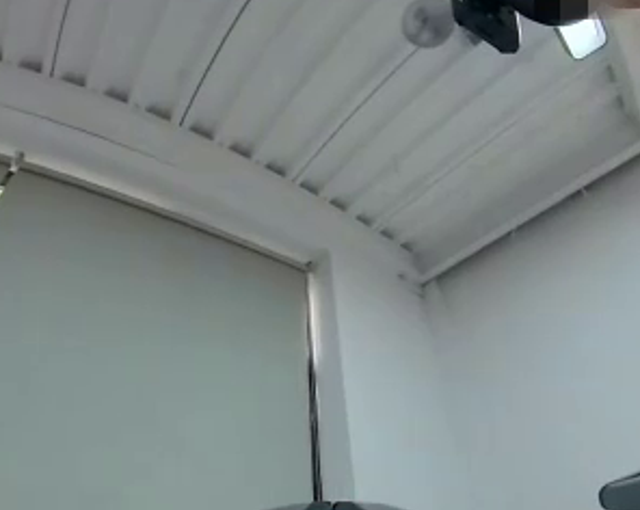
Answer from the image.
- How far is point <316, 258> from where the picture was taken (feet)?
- 6.7 feet
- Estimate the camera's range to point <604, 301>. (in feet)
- 5.0 feet
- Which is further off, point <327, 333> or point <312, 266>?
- point <312, 266>
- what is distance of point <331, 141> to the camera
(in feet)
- 5.9 feet
